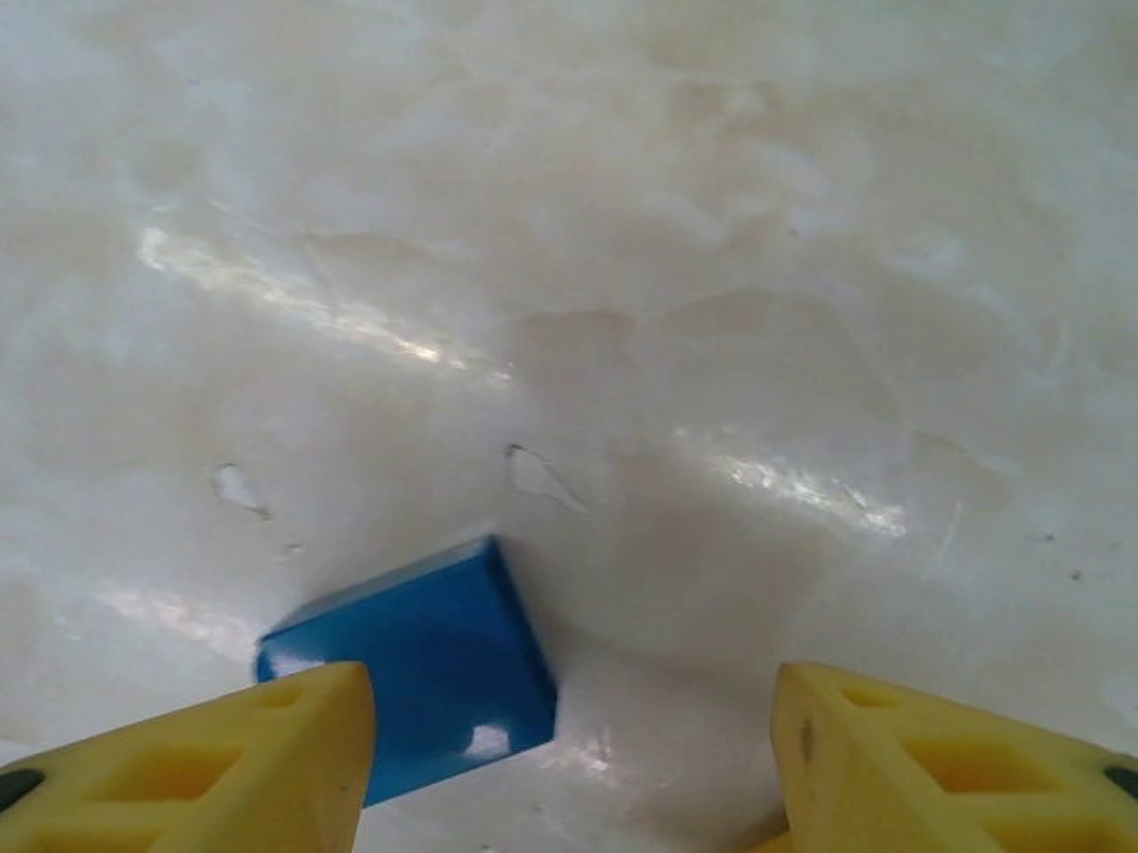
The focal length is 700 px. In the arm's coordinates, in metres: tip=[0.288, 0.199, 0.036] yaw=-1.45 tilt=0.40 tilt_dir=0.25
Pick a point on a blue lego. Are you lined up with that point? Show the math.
Blue lego: at (418, 667)
Going straight down, the gripper lands at: (581, 627)
Offset right in the image: about -0.025 m
Offset up in the image: about -0.001 m
Image right, in the arm's axes = (cos(yaw), sin(yaw)) = (cos(-1.45), sin(-1.45)) = (0.121, -0.993)
Image up, in the arm's axes = (-sin(yaw), cos(yaw)) = (0.993, 0.121)
Move = offset right * image right + offset up * image up = -0.025 * (0.121, -0.993) + (-0.001) * (0.993, 0.121) = (-0.004, 0.025) m
Goal = tip + move = (0.288, 0.199) + (-0.004, 0.025) = (0.284, 0.224) m
Length of the move = sqrt((-0.004)^2 + 0.025^2) = 0.025 m
Lined up (within 0.02 m)? 0.025 >= 0.02, so no
